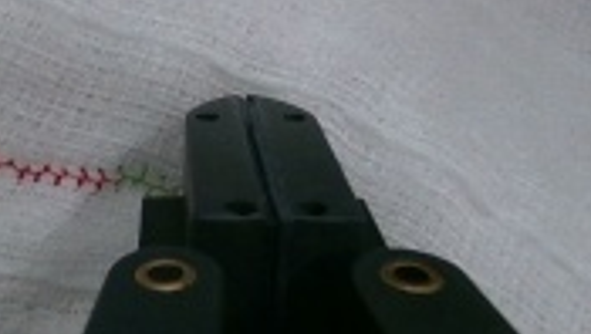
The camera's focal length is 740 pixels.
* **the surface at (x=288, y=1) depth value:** 5 in.
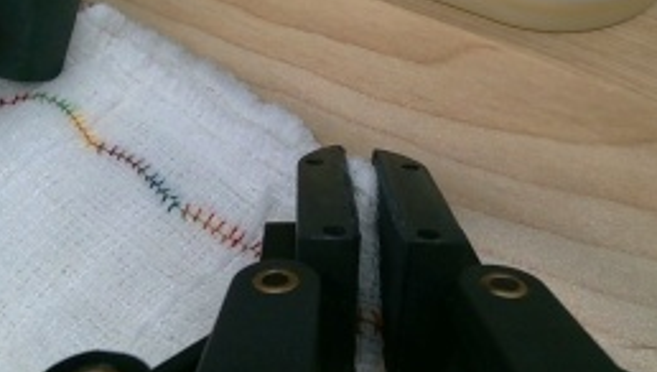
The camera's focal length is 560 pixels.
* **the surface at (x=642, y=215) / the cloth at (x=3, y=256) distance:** 5 in.
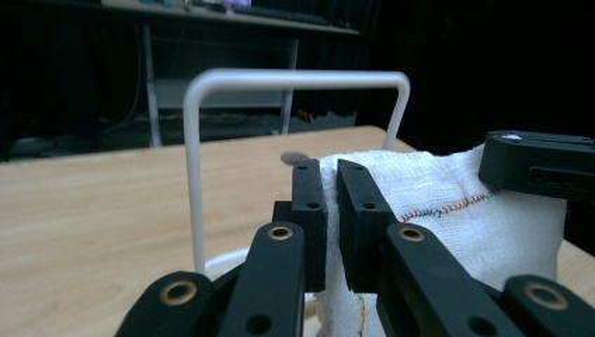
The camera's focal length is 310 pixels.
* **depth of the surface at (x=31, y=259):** 10 in.
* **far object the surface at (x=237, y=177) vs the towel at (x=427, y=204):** The surface at (x=237, y=177).
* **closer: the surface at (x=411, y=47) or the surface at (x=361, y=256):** The surface at (x=361, y=256).
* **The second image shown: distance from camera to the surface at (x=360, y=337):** 3 in.
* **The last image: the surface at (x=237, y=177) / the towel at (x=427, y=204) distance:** 13 in.
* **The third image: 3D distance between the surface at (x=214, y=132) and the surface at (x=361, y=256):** 77 in.
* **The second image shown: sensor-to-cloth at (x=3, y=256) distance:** 4 in.
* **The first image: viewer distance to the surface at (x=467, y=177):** 5 in.
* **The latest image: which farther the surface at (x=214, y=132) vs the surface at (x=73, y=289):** The surface at (x=214, y=132).
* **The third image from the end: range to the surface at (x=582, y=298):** 5 in.
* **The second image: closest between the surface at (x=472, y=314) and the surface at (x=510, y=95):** The surface at (x=472, y=314).
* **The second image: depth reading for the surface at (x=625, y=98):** 5 in.
